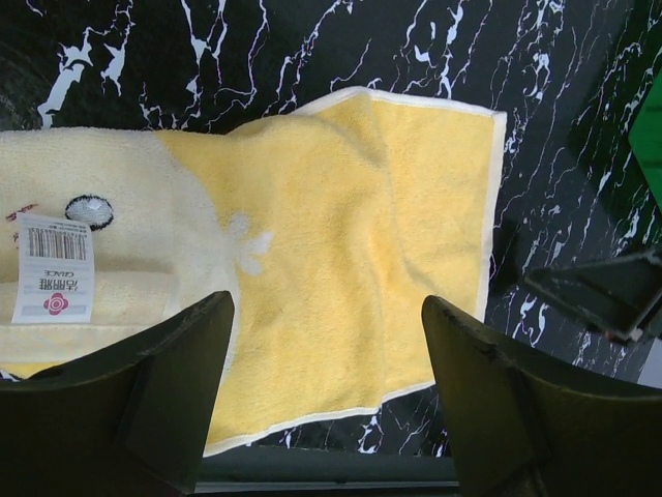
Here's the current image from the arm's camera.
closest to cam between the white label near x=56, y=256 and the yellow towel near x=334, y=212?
The white label
